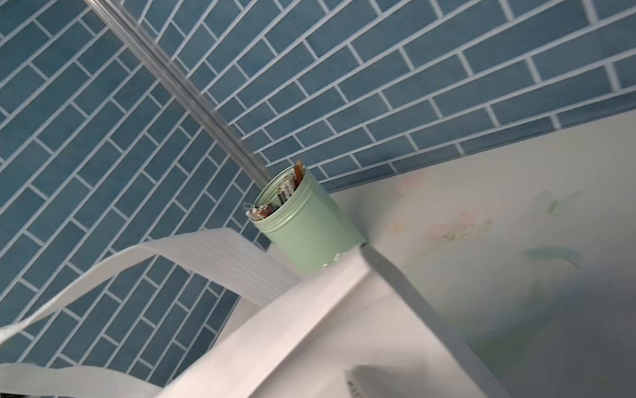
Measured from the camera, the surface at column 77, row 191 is 65cm away.
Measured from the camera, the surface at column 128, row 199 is 71cm away.
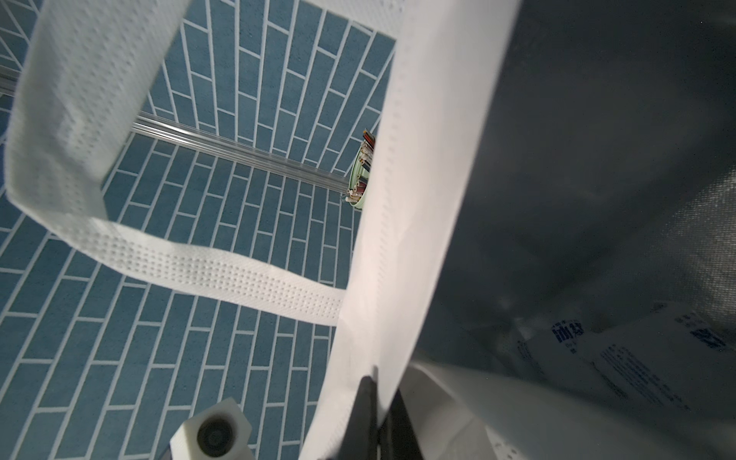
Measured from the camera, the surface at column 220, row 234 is 59cm away.
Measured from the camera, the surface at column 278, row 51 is 47cm away.
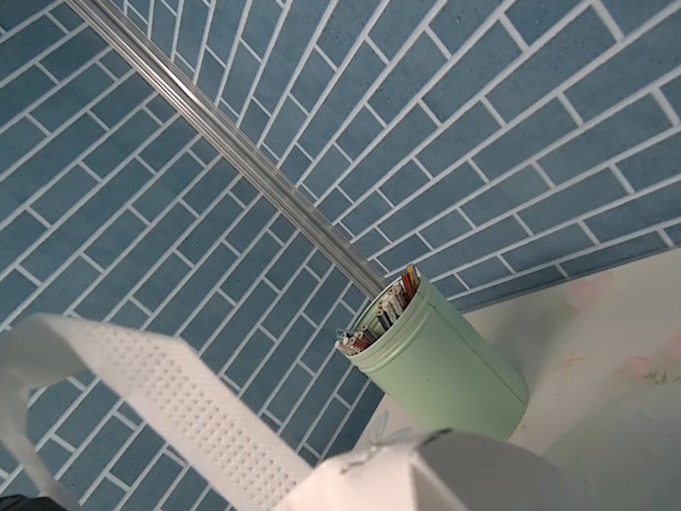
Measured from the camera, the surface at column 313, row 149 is 72cm away.
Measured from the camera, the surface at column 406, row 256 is 76cm away.
